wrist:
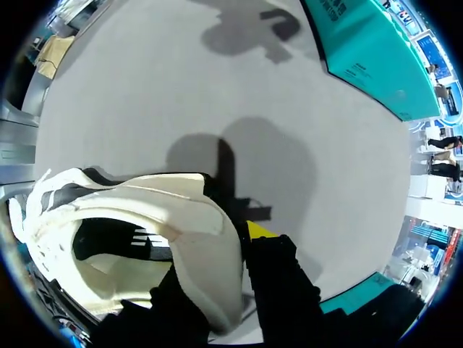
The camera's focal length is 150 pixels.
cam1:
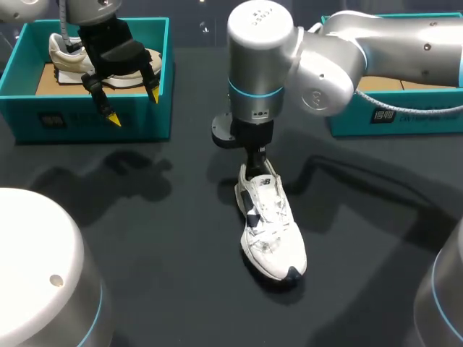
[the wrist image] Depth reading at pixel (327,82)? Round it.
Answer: 17cm
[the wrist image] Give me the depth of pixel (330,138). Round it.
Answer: 17cm
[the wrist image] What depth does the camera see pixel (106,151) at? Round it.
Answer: 14cm
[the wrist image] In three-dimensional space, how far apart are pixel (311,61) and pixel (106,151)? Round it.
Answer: 30cm
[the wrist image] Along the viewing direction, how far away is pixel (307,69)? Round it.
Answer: 16cm
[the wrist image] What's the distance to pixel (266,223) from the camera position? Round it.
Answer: 16cm
